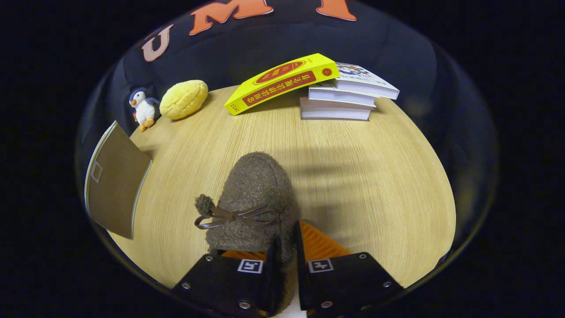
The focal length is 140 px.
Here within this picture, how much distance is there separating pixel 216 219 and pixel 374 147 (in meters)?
0.273

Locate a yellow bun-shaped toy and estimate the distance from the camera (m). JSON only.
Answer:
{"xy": [183, 99], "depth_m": 0.289}

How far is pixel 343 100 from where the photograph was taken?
0.874ft

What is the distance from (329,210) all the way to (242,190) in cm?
11.3

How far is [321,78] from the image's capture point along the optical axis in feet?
0.752

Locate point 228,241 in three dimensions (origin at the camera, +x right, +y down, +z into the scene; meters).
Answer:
(-0.046, 0.070, 0.093)

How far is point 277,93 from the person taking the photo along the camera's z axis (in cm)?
26.5

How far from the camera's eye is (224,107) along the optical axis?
0.353 metres

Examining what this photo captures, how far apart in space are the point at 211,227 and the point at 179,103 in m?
0.397

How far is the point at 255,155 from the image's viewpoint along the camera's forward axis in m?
0.172

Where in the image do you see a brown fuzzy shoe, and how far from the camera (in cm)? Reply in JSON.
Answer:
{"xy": [253, 203], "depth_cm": 12.4}

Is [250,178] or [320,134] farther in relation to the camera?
[320,134]

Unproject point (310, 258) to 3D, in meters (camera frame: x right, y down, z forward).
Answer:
(0.016, 0.073, 0.078)

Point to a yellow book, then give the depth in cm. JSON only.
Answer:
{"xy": [282, 81], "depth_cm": 24.2}

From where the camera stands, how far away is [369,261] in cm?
5.7

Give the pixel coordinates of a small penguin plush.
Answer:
(142, 108)

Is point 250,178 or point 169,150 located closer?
point 250,178

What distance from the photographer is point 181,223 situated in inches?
6.60

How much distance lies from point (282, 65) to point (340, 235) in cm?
45.1

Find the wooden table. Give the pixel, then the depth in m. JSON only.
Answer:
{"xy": [366, 185], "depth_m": 0.189}

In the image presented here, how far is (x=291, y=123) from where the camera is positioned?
0.278 m
